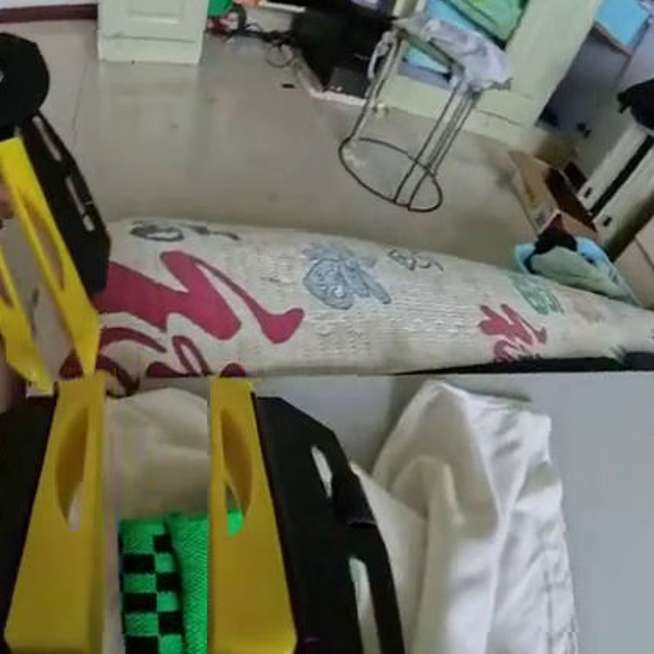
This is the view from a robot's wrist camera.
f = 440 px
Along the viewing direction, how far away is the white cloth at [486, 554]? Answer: ~25.8 centimeters
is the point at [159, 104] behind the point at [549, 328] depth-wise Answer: Yes
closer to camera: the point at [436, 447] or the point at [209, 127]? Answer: The point at [436, 447]
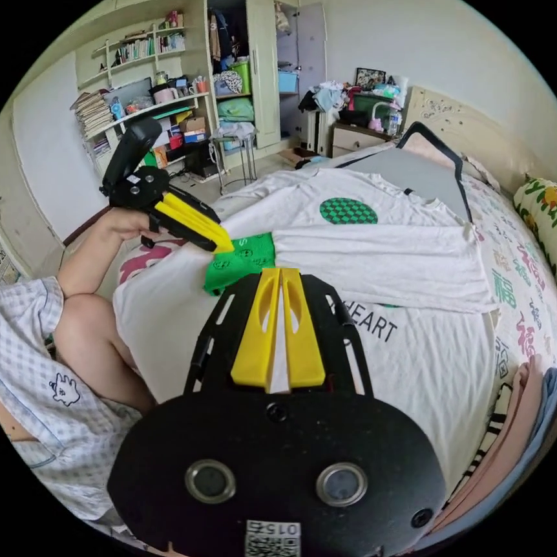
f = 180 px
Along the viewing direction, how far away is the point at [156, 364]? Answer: ~18.2 centimeters
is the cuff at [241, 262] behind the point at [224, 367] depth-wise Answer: Yes
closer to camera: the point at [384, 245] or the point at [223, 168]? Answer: The point at [384, 245]
